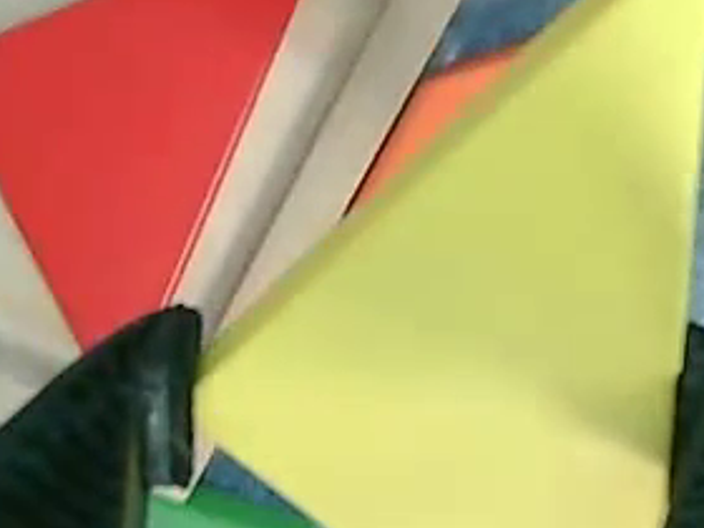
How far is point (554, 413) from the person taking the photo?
11.2 cm

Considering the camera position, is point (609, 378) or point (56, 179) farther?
point (56, 179)

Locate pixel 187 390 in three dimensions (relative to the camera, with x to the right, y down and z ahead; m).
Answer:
(-0.016, 0.012, 0.111)

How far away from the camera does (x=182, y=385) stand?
11.1 cm

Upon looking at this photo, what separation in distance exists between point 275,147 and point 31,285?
5.1cm

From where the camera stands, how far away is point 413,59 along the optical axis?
179 mm

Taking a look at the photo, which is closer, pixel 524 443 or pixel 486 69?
pixel 524 443

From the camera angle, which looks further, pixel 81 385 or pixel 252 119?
pixel 252 119

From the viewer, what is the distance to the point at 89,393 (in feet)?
0.351

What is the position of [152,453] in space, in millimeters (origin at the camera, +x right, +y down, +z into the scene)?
(-18, 17, 106)

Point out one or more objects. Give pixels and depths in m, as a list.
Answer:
- big yellow triangle [499,335]: 0.109 m
- red triangle [137,121]: 0.180 m

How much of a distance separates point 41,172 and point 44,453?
0.093m

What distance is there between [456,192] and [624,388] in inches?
1.01

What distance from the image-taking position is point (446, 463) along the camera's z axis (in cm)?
11.5

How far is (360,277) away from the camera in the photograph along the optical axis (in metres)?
0.108

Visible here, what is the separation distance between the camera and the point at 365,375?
112 millimetres

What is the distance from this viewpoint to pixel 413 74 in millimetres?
180

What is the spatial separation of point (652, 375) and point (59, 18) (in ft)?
0.359
